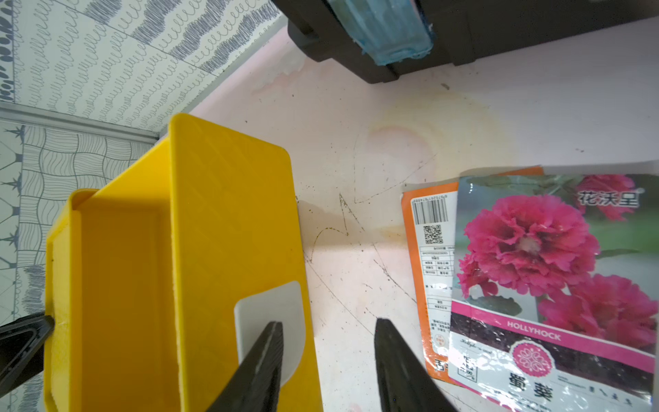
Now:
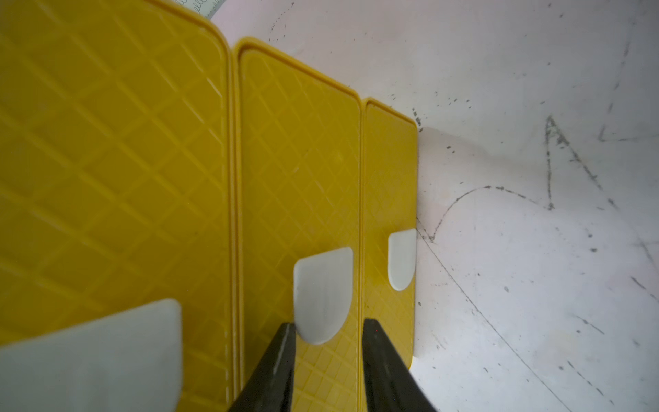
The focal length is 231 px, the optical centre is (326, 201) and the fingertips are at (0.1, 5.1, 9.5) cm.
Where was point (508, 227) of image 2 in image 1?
[336, 247]
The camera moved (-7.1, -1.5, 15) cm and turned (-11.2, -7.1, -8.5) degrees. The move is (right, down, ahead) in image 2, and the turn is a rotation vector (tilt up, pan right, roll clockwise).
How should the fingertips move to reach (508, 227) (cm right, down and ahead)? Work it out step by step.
In image 1: (336, 247)
Lens distortion: small
With the camera's turn undone = (336, 247) rotated by (11.2, 7.1, 8.5) degrees = (361, 205)
Shift in x = 361 − 508 = -147 px
Pixels from centre = 361 − 326 = 35 px
Depth = (focal length × move right − pixels from centre × move ahead) / shift = (231 × (-7.1) − 35 × 15) / (-147) = (-1640.1 − 525) / (-147) = -2165.1 / (-147) = 14.7 cm
Right of the camera = (x − centre x) × depth / focal length = (508 − 326) × 14.7 / 231 = 11.6 cm
Down from the camera = (y − centre y) × depth / focal length = (227 − 201) × 14.7 / 231 = 1.7 cm
From the fingertips = (right, down, depth) − fingertips = (11.6, 1.7, 14.7) − (0.1, 5.1, 9.5) = (11.5, -3.4, 5.2) cm
Between the fingers? no
